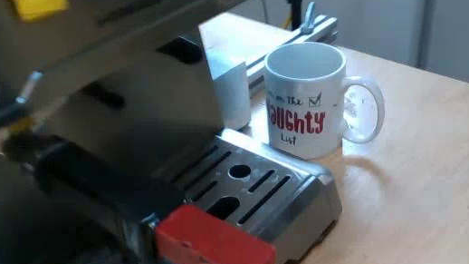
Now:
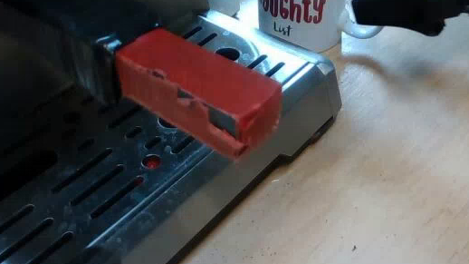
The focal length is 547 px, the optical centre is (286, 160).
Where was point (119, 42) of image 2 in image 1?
[157, 219]
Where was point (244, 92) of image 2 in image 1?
[248, 257]
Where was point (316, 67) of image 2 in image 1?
[317, 179]
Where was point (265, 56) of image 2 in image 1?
[273, 171]
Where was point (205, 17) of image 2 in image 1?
[220, 136]
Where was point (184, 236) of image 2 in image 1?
out of view
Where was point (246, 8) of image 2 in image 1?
[257, 118]
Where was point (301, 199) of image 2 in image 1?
out of view
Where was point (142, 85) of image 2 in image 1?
[174, 251]
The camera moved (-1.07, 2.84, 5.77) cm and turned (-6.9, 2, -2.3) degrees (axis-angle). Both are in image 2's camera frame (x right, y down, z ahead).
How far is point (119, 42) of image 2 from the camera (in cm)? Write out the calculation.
Same point in image 1: (157, 219)
Lens distortion: small
With the camera's turn undone = (157, 219) rotated by (6.9, -2, 2.3) degrees = (136, 148)
Parallax in y = 148 - 42 = 106 px
Pixels from centre = 148 - 160 = -12 px
Depth = (focal length * move down - pixels from centre * move ahead) / parallax = (547 * 2.84 - (-12) * 5.77) / 106 = (1553.48 - (-69.24)) / 106 = 1622.72 / 106 = 15.3 cm
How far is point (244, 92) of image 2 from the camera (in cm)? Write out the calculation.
Same point in image 1: (248, 257)
Lens distortion: small
With the camera's turn undone = (248, 257) rotated by (6.9, -2, 2.3) degrees = (227, 188)
Parallax in y = 188 - 92 = 96 px
Pixels from centre = 188 - 160 = 28 px
Depth = (focal length * move down - pixels from centre * move ahead) / parallax = (547 * 2.84 - 28 * 5.77) / 96 = (1553.48 - 161.56) / 96 = 1391.92 / 96 = 14.5 cm
